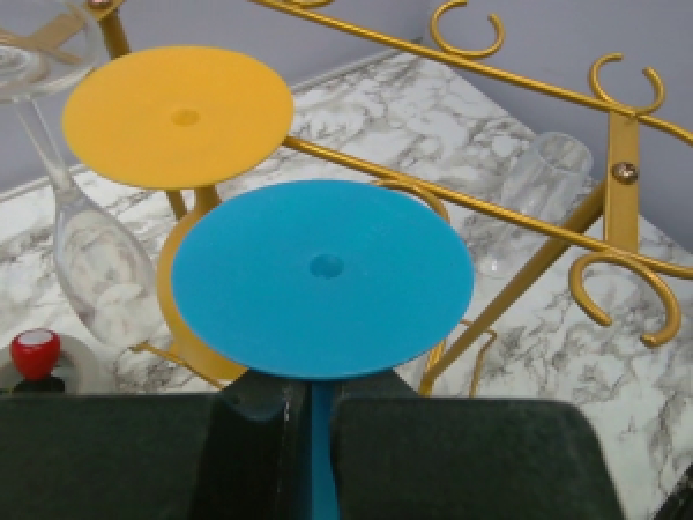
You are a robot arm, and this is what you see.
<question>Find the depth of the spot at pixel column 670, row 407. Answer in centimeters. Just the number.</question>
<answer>47</answer>
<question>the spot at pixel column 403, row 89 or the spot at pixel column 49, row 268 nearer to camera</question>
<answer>spot at pixel column 49, row 268</answer>
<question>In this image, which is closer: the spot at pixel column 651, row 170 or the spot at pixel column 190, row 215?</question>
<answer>spot at pixel column 190, row 215</answer>
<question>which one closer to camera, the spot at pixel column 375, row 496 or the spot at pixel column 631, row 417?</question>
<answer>spot at pixel column 375, row 496</answer>
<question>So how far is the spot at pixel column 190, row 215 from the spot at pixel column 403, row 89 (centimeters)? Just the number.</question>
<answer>62</answer>
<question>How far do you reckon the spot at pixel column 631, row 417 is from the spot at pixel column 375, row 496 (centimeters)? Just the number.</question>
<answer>55</answer>
